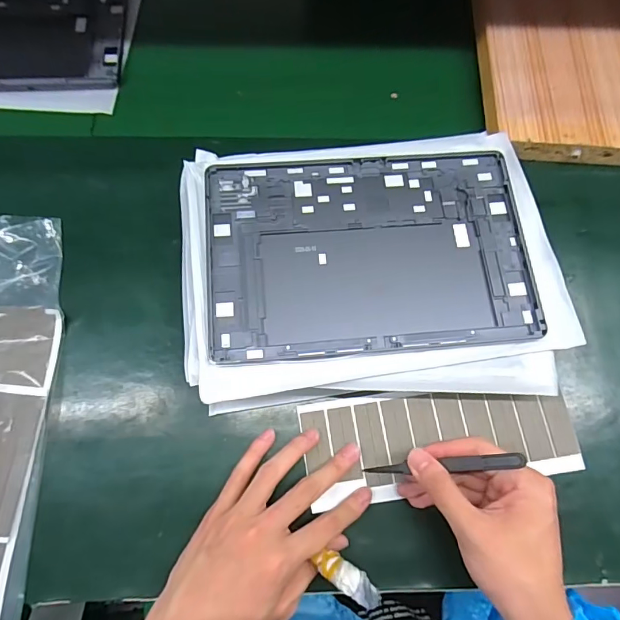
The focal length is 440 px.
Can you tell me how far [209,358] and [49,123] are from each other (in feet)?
1.013

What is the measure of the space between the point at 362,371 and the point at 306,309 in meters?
0.065

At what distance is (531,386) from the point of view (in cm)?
33.0

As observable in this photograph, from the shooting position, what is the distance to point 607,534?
0.333m

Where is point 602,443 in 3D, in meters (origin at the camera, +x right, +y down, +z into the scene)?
(0.236, 0.107, 0.352)

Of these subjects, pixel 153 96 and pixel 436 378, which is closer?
pixel 436 378

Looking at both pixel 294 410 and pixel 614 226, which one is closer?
pixel 294 410

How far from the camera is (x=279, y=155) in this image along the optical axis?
38.5 cm

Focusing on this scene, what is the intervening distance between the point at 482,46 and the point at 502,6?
0.172 ft

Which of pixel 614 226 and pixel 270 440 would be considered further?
pixel 614 226

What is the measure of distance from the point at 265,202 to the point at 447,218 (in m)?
0.152

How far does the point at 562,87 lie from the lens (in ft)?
1.408

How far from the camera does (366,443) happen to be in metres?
0.345

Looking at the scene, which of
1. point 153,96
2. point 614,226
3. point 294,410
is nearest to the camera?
point 294,410

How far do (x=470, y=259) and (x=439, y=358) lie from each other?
8.6 cm

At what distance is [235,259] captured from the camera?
0.343 meters

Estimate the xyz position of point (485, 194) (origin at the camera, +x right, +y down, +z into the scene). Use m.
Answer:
(0.149, -0.099, 0.371)

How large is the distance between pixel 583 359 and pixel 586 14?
0.375m

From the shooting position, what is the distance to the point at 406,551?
0.329m

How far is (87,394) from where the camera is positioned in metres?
0.349

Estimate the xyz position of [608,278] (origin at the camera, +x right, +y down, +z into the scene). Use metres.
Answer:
(0.269, -0.029, 0.393)

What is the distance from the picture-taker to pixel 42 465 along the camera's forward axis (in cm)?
33.1

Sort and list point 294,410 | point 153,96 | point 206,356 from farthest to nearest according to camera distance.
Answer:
point 153,96 → point 294,410 → point 206,356
